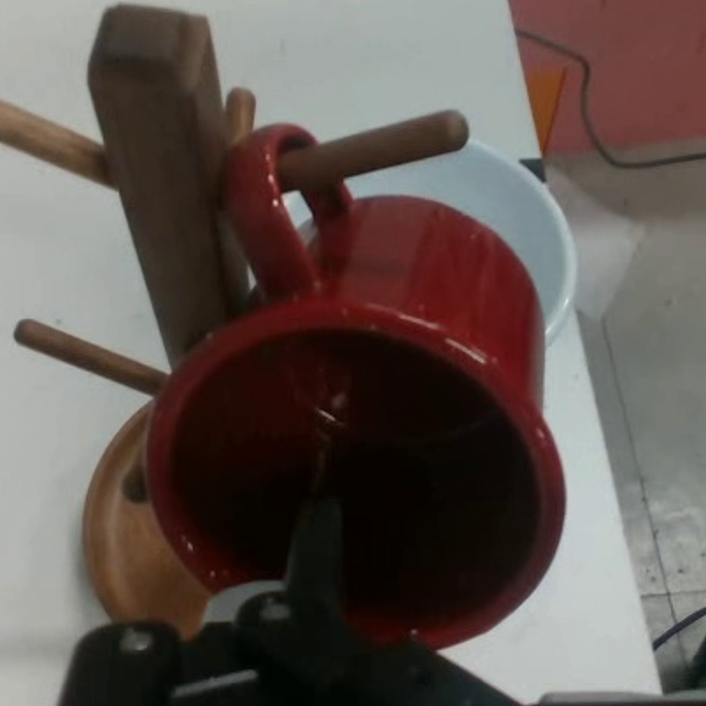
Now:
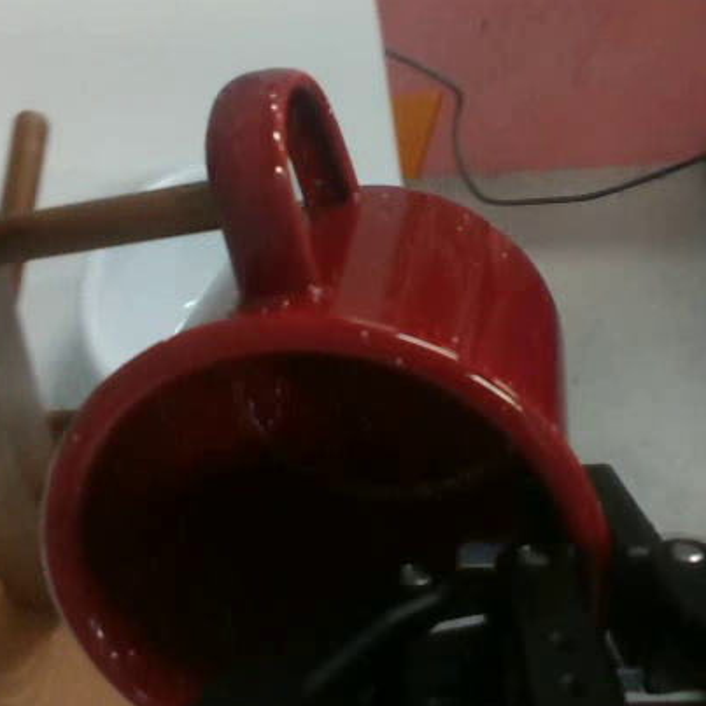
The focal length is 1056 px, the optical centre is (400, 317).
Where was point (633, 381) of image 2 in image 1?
out of view
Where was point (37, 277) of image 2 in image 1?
hidden
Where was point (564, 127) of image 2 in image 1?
[691, 94]
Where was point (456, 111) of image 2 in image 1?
[580, 87]
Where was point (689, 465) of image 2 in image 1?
out of view
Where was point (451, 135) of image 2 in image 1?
[576, 112]
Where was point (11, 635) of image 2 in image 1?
hidden
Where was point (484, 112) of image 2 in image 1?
[608, 86]
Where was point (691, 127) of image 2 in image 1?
out of view
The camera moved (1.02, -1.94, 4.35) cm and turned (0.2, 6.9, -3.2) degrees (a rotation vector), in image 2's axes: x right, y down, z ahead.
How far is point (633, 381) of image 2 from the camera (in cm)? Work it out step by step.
In image 1: out of view, so can't triangulate
Depth ≈ 119.3 cm
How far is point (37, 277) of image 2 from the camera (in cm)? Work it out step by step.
In image 1: hidden, so can't triangulate
Depth ≈ 49.7 cm
